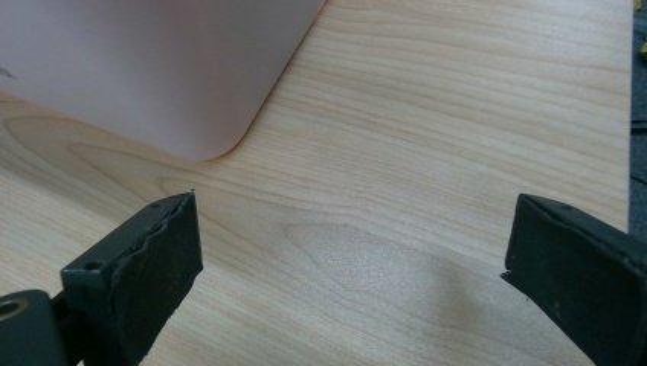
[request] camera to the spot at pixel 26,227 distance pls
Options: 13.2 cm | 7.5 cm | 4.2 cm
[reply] 13.2 cm
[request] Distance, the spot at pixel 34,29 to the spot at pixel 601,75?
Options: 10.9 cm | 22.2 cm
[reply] 22.2 cm
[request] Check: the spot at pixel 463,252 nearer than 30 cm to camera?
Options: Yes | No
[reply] Yes
